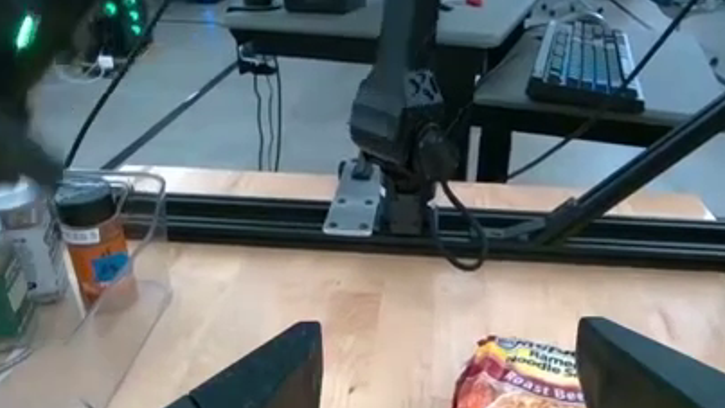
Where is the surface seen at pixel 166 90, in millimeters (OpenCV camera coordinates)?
(-1221, -704, 3751)

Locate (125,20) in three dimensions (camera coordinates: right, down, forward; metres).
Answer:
(-1.694, -1.308, 4.324)

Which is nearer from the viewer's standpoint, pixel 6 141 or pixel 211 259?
pixel 6 141

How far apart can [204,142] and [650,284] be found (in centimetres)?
269.1

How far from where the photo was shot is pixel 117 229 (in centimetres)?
48.2

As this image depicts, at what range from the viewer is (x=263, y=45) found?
0.968 metres

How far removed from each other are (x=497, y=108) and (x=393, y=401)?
0.538 m

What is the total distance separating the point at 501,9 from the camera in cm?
102.7

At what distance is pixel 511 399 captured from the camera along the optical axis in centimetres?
36.7

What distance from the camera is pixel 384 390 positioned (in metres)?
0.424

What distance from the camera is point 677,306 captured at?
50.8 cm

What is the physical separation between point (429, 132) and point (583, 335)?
45.1cm

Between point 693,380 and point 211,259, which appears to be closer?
point 693,380

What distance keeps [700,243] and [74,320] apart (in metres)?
0.599

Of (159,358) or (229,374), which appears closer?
(229,374)

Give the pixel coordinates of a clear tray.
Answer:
[81, 401]

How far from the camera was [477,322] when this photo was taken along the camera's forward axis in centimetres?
49.2

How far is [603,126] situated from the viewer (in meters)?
0.788
